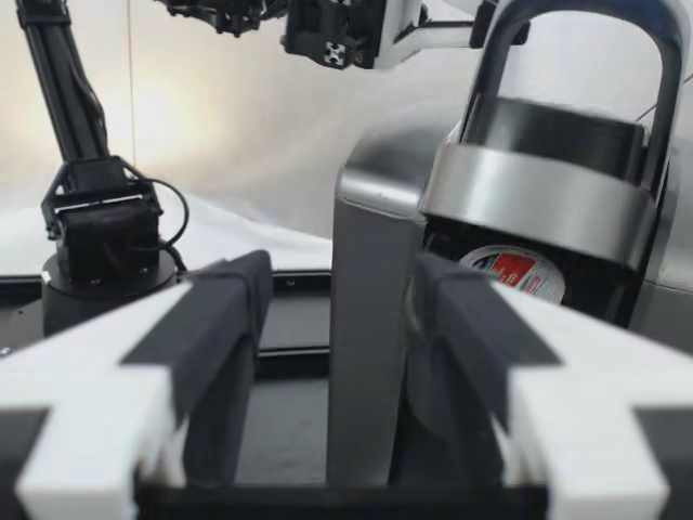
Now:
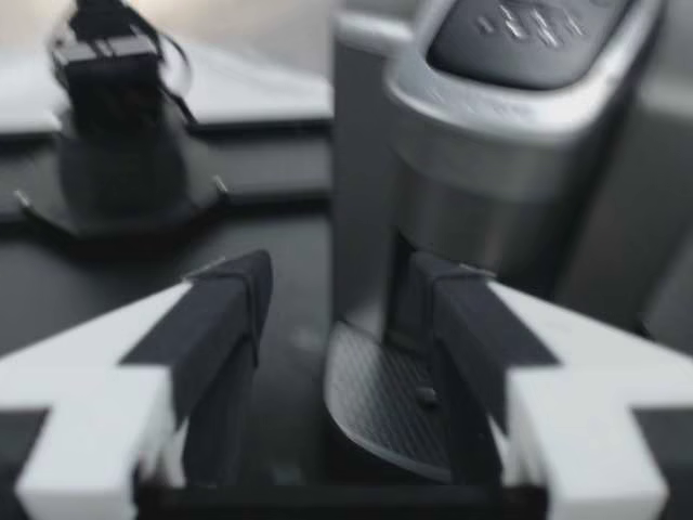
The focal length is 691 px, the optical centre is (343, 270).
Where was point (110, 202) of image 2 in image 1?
hidden
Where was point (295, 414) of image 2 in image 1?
out of view
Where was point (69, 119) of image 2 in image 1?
[63, 273]
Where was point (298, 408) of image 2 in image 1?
out of view
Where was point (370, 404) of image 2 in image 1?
out of view
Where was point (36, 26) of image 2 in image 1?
[40, 180]
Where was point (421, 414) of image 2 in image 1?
out of view
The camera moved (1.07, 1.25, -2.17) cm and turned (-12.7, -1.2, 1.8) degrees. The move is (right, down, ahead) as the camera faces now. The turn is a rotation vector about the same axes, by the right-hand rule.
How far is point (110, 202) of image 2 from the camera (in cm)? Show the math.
Same point in image 1: hidden, so can't triangulate
Depth ≈ 65.1 cm
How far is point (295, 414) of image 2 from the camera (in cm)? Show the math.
Same point in image 1: out of view, so can't triangulate
Depth ≈ 52.5 cm
